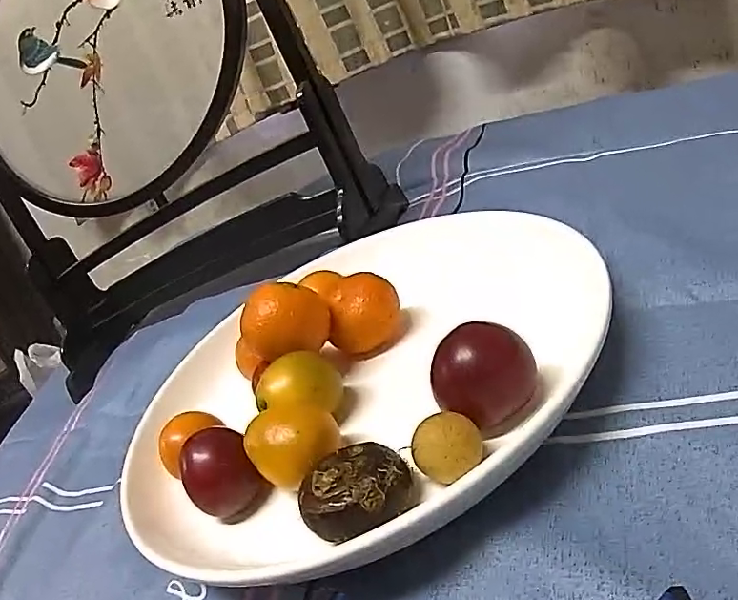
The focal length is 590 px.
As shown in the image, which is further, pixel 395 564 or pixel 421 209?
pixel 421 209

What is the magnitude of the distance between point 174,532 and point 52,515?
0.192 m

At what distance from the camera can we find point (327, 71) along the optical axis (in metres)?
0.930

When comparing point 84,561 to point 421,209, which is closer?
point 84,561

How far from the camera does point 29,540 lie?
0.351 metres

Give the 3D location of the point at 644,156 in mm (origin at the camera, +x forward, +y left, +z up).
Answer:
(406, -199, 118)

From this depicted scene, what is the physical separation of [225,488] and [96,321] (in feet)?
1.404

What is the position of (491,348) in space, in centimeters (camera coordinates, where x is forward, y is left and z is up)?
(20.8, -4.4, -1.7)

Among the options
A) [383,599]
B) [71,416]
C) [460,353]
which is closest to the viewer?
[383,599]

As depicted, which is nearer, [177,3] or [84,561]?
[84,561]

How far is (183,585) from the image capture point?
9.26 inches

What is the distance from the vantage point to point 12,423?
1.650 metres

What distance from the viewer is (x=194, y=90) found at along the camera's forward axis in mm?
449

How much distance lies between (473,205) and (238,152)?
86.2 centimetres

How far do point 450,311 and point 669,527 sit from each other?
17.9 centimetres

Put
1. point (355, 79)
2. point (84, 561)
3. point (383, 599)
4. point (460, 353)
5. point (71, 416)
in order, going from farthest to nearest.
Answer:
point (355, 79), point (71, 416), point (84, 561), point (460, 353), point (383, 599)

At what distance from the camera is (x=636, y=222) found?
1.070 ft

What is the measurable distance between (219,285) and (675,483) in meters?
0.477

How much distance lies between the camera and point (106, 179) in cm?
49.9

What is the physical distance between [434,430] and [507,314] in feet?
0.340

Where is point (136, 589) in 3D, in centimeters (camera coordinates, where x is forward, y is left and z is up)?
(24.9, 12.2, -13.1)

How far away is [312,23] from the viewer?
907 millimetres

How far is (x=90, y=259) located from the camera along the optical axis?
1.811ft
